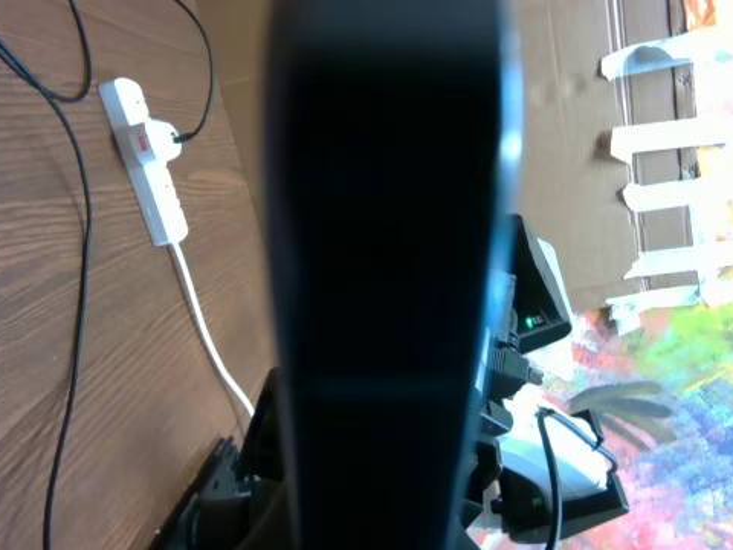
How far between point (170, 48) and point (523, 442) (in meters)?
0.770

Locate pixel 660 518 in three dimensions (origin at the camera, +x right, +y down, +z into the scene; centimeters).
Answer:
(70.2, 58.2, 116.3)

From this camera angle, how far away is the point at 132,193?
0.609m

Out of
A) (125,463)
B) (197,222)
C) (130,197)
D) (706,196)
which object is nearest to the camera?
(125,463)

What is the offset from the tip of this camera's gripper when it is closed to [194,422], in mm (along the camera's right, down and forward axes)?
(-223, 157, 549)

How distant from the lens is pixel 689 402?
3.524 ft

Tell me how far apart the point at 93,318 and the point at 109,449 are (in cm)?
13.1

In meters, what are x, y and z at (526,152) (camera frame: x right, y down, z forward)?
(0.307, -0.237, 0.950)

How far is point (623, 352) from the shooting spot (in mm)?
1052

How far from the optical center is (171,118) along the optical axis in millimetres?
748

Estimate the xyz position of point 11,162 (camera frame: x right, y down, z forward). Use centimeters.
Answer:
(-31.5, -9.9, 43.9)

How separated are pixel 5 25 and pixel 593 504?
69.8cm

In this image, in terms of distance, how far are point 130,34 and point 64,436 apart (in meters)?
0.534

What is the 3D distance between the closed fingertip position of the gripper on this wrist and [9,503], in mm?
412

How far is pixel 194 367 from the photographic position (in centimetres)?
67.0

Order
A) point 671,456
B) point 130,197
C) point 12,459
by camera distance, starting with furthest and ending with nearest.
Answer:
point 671,456 → point 130,197 → point 12,459

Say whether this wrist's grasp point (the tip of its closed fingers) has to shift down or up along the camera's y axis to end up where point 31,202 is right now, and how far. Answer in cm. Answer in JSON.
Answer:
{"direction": "up", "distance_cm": 10.0}

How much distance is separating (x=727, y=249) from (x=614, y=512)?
0.787 m

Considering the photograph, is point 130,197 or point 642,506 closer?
point 130,197

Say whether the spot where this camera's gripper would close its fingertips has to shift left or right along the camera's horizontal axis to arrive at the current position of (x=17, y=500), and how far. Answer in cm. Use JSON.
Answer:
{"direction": "left", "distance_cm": 26.9}

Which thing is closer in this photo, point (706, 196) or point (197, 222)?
point (197, 222)

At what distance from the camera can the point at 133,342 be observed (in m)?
0.555

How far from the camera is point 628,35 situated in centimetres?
89.1

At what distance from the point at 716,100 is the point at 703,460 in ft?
2.581

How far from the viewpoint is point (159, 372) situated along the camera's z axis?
1.940 ft

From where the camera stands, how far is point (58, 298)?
46.2 cm

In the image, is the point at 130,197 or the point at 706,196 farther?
the point at 706,196
